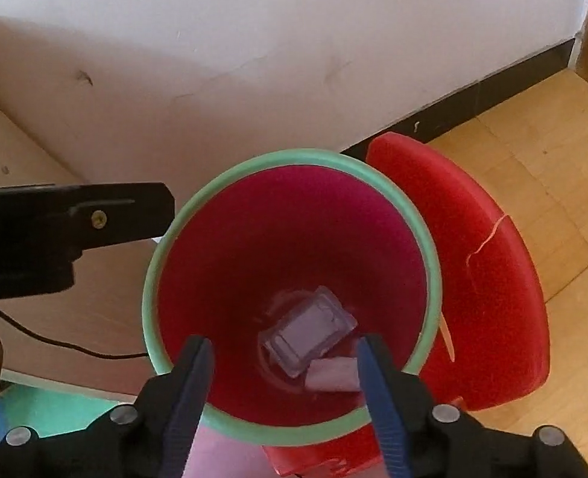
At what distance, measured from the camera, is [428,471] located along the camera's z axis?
0.06 meters

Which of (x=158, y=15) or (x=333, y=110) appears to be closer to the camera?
(x=158, y=15)

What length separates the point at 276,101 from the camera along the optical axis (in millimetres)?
622

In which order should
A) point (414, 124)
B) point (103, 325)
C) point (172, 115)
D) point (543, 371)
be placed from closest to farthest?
point (543, 371), point (103, 325), point (172, 115), point (414, 124)

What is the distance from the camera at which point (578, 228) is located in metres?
0.69

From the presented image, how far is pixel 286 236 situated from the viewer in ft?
1.41

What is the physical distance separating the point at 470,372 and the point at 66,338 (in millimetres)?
419

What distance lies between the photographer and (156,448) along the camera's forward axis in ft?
0.23

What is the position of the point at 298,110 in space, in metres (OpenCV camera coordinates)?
(0.008, -0.240, 0.663)

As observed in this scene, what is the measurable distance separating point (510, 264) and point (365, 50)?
1.612 ft

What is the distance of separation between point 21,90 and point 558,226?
3.465 feet

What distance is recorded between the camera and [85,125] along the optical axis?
19.09 inches

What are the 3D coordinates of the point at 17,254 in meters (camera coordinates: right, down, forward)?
(-0.056, 0.003, 0.060)

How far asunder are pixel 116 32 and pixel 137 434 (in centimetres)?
49.7

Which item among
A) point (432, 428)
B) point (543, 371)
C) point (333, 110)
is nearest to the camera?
point (432, 428)

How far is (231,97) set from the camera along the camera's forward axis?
22.72 inches

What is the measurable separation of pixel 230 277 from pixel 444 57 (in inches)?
25.67

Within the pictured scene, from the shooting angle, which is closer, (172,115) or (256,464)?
(172,115)

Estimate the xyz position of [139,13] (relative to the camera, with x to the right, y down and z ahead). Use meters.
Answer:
(-0.200, -0.296, 0.390)

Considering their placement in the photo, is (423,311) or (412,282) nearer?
(423,311)

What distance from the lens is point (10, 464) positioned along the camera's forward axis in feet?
0.17

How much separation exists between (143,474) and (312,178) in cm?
32.1

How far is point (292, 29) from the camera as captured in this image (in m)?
0.51
